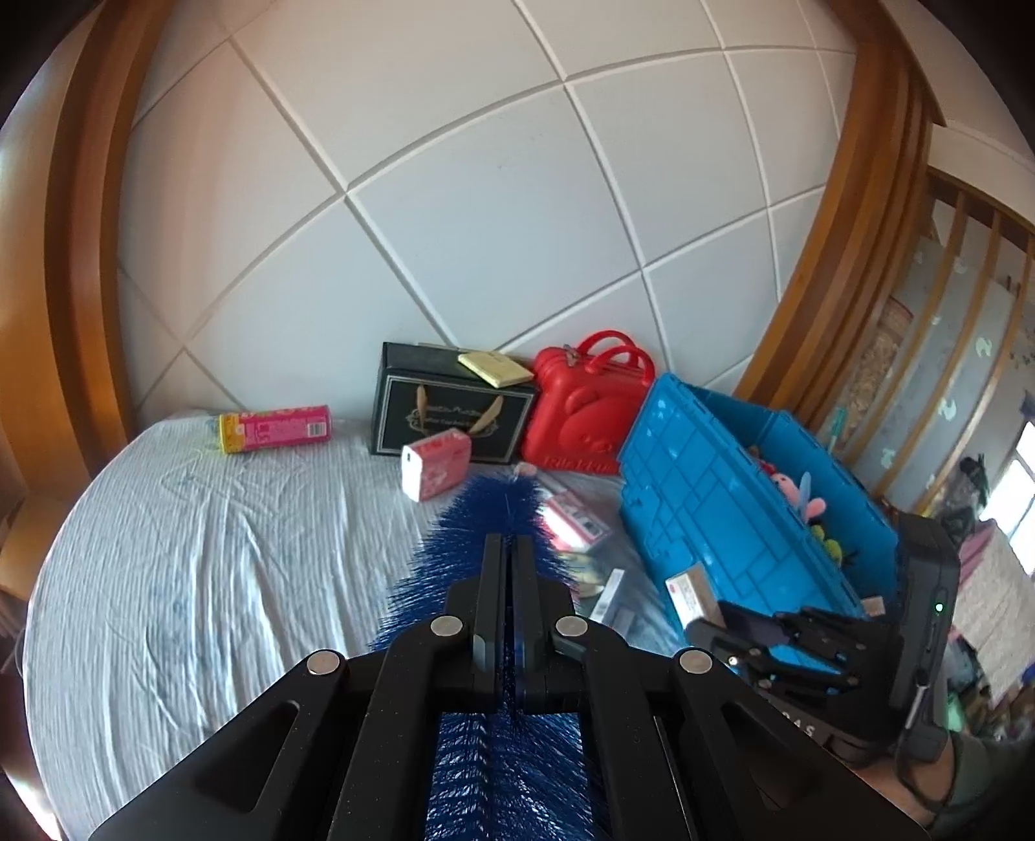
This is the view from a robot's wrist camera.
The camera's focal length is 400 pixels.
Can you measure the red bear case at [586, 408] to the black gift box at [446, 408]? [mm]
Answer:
258 millimetres
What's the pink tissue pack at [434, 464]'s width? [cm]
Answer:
13.0 centimetres
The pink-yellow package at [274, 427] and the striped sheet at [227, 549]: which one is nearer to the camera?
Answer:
The striped sheet
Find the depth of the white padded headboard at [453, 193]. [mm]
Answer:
581 millimetres
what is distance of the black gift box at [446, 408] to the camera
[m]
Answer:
0.693 metres
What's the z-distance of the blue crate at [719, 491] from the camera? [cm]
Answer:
49.0 centimetres
